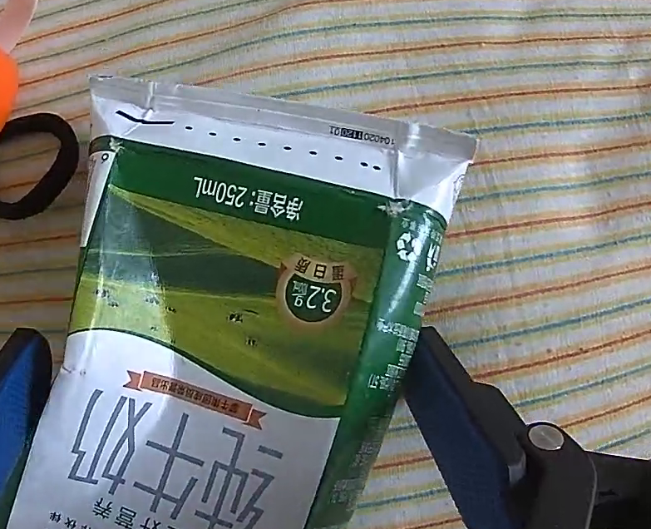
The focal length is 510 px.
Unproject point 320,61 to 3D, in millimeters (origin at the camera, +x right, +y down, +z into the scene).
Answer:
(0, -56, 135)

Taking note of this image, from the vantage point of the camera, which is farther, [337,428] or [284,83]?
[284,83]

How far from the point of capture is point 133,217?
0.098 meters

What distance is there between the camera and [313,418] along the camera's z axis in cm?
9.6

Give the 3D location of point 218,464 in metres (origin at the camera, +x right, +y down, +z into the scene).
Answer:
(-0.019, 0.039, 0.093)

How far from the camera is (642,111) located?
13.4cm

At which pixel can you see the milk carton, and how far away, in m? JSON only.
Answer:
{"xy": [236, 351], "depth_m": 0.097}

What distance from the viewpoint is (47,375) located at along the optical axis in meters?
0.100

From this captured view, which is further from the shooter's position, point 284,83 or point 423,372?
point 284,83

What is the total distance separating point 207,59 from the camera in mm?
135

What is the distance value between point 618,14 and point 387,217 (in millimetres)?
122

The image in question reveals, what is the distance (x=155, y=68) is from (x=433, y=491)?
0.139m

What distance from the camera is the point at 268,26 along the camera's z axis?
0.136 metres

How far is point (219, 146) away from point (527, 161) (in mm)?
84

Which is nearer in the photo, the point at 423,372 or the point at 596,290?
the point at 423,372

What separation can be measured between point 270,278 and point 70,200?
0.240 feet

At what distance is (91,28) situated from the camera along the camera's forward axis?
0.458 ft

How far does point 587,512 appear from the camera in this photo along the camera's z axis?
64 millimetres
